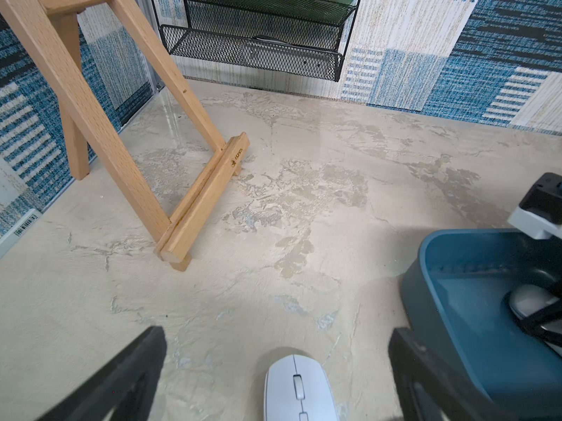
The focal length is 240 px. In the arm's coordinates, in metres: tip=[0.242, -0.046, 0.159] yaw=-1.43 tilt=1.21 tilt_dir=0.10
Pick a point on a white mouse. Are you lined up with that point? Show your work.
White mouse: pixel (299, 387)
Spot straight below the gripper: (264, 384)
Gap right in the picture: about 0.028 m
Gap up in the picture: about -0.002 m
Picture right, in the arm's axes = (cos(yaw), sin(yaw)) = (cos(-1.43), sin(-1.43)) = (0.140, -0.990)
Picture up, in the arm's axes = (-sin(yaw), cos(yaw)) = (0.990, 0.140)
Move = gap right * picture right + gap up * picture up = 0.028 * (0.140, -0.990) + (-0.002) * (0.990, 0.140) = (0.002, -0.028) m
New position = tip + move = (0.242, -0.046) + (0.002, -0.028) = (0.244, -0.074) m
Length of the move = sqrt(0.002^2 + (-0.028)^2) = 0.028 m
Lined up (within 0.02 m)? 0.028 >= 0.02, so no
